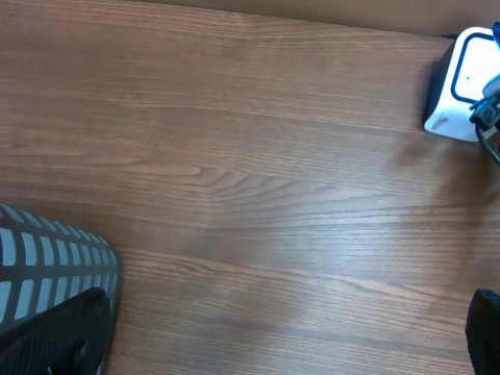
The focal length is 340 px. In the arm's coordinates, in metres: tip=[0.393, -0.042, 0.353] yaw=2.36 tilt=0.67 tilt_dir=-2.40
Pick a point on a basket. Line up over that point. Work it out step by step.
Basket: pixel (38, 275)
Spot straight below the gripper: (274, 272)
Offset right in the picture ≈ -0.178 m
Offset up in the picture ≈ 0.002 m
Picture right, in the arm's axes = (cos(yaw), sin(yaw)) = (cos(2.36), sin(2.36)) = (-0.710, 0.704)
Picture up, in the arm's axes = (-sin(yaw), cos(yaw)) = (-0.704, -0.710)
Move = offset right * picture right + offset up * picture up = -0.178 * (-0.710, 0.704) + 0.002 * (-0.704, -0.710) = (0.125, -0.127) m
New position = tip + move = (0.393, -0.042) + (0.125, -0.127) = (0.518, -0.169) m
Length of the move = sqrt(0.125^2 + (-0.127)^2) = 0.178 m
Lined up before moving (within 0.02 m)? 0.178 >= 0.02, so no
